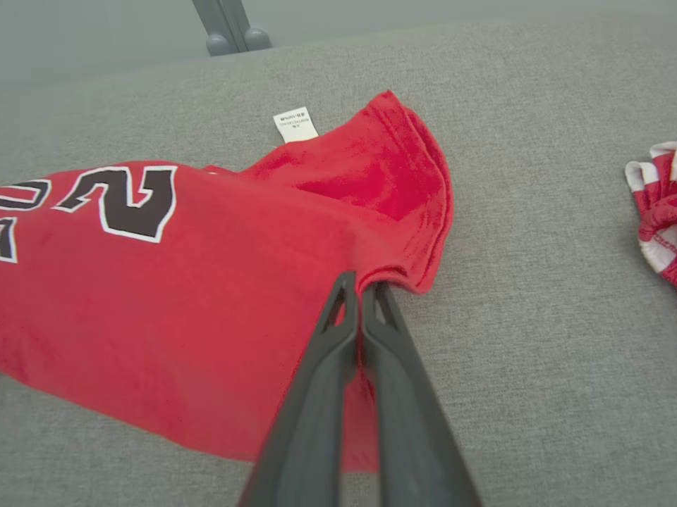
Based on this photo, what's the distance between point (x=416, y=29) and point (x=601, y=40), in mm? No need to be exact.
161 mm
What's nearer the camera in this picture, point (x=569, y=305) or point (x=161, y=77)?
point (x=569, y=305)
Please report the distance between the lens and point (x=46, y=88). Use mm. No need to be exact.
340 mm
